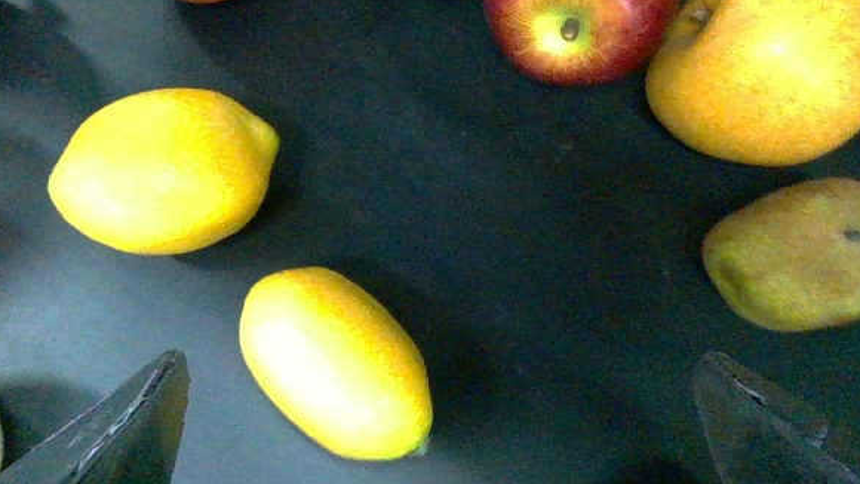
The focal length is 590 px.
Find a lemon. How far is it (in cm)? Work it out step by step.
Pixel: (162, 174)
Opposite edges: (71, 139), (261, 202)
Size in pixels = √((261 - 71)² + (202 - 139)²) = 200 px
True size ≈ 7.5 cm
Depth = focal length · true size / size in pixels = 590 · 7.5 / 200 = 22.1 cm
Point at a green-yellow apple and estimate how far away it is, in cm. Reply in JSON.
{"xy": [755, 72], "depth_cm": 21.6}
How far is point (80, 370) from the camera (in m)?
0.249
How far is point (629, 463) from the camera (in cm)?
23.3
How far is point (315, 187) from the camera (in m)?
0.274
